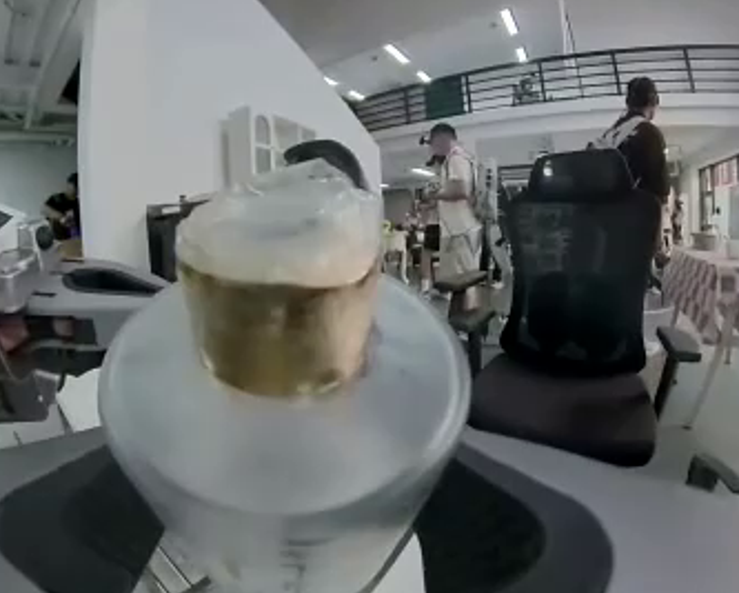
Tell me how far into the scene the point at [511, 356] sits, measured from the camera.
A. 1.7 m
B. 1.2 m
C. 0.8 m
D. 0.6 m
B
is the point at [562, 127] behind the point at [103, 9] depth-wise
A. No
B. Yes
B
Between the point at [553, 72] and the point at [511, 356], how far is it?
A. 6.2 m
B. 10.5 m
A
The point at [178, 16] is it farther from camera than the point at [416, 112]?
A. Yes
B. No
B
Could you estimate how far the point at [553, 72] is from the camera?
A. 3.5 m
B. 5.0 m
B
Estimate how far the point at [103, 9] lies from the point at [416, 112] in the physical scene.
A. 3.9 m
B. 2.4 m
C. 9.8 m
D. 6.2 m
D
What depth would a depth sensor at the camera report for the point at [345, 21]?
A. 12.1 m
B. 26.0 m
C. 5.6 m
C
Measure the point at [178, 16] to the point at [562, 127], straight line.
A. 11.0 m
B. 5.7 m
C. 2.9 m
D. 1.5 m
B
